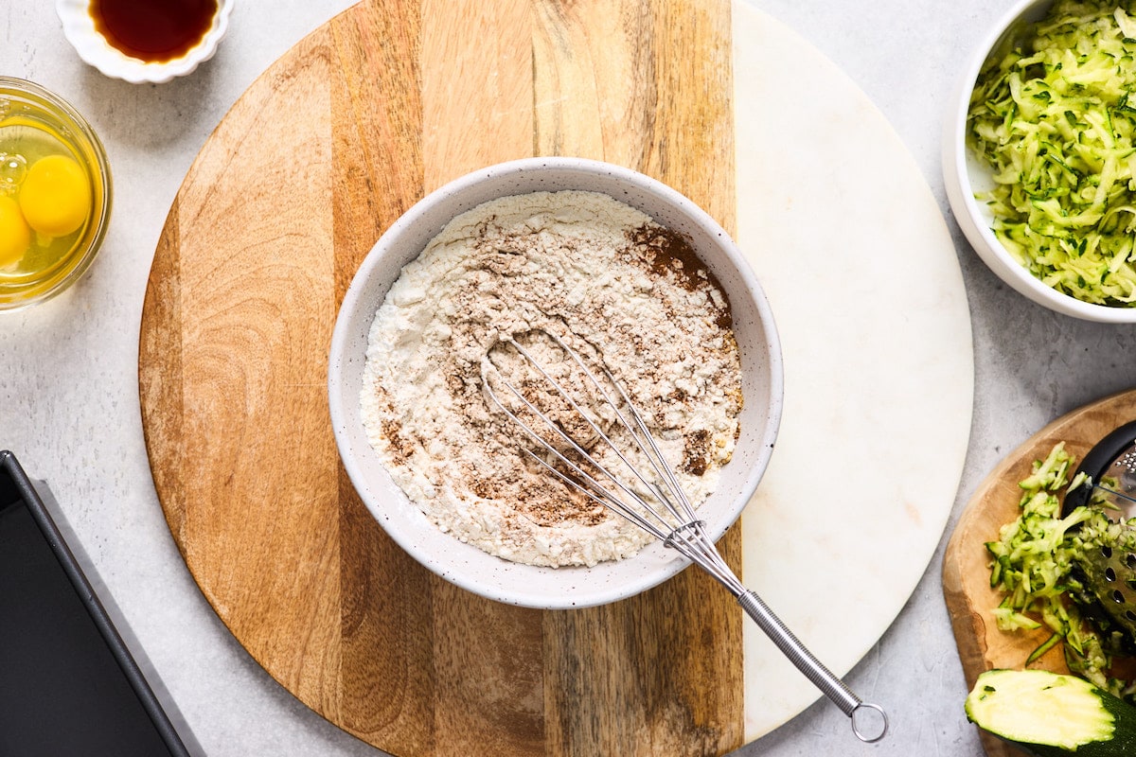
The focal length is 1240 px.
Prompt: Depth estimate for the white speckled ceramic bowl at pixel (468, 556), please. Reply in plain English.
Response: Close to 23.7 inches.

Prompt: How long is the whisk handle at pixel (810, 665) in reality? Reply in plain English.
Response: Roughly 3.4 inches at its longest.

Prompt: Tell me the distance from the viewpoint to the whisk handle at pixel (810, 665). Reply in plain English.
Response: The whisk handle at pixel (810, 665) sits about 20.8 inches away.

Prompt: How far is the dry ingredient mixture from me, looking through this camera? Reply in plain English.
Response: 23.8 inches, roughly.

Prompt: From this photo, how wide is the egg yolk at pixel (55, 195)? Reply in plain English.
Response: Best guess: 1.5 inches.

